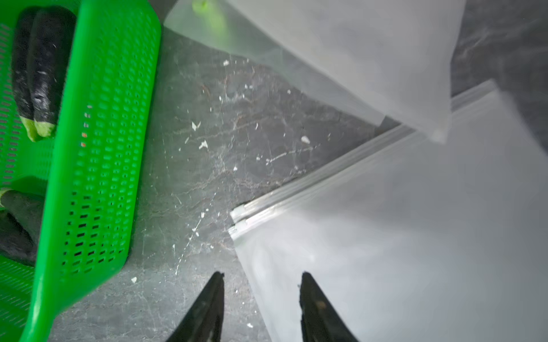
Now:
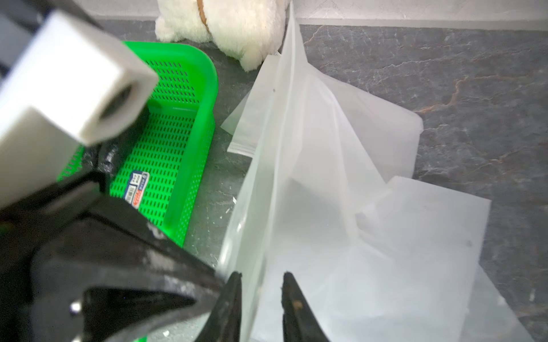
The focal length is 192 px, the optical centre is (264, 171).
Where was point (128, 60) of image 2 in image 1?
moved
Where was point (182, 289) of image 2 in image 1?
moved
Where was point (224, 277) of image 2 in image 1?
moved
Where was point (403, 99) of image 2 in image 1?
out of view
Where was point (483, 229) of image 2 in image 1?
out of view
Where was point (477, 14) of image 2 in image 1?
out of view
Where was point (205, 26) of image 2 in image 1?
out of view
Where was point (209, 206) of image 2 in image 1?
[165, 137]
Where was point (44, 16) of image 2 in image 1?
moved
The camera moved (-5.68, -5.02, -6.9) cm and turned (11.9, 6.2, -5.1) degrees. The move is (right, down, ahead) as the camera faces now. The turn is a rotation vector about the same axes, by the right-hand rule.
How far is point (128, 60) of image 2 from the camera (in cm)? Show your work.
In image 1: it moved, so can't triangulate
Estimated depth ≈ 6.1 cm
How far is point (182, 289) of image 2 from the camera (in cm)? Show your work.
In image 1: it moved, so can't triangulate
Estimated depth ≈ 9.1 cm
